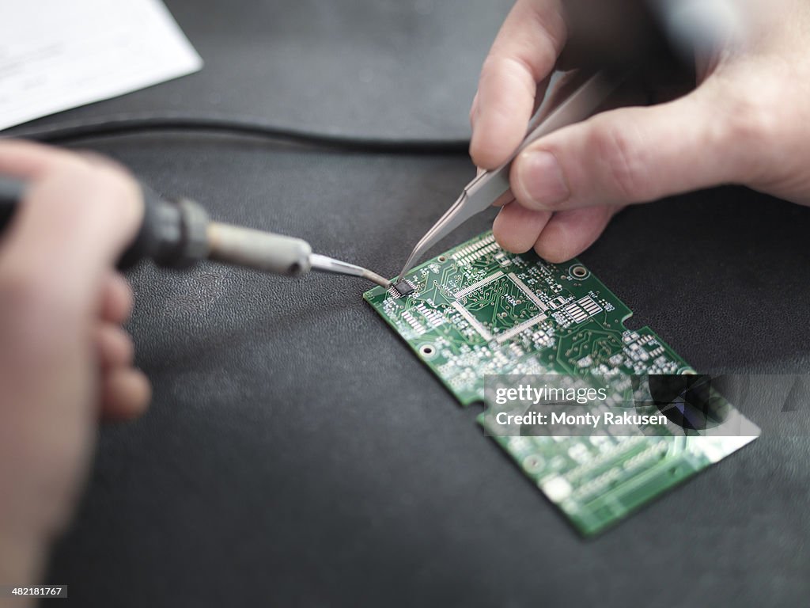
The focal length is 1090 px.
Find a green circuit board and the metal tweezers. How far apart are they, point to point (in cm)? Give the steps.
Green circuit board: pixel (549, 339), depth ≈ 26.7 cm
Metal tweezers: pixel (500, 175), depth ≈ 27.3 cm
Offset across the image ≈ 4.3 cm
Depth offset = 27.3 - 26.7 = 0.6 cm
Total distance = √(offset across the image² + depth offset²) = √(4.3² + 0.6²) = 4.3 cm
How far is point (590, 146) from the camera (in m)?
0.258
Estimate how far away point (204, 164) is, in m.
0.317
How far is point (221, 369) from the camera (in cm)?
26.4
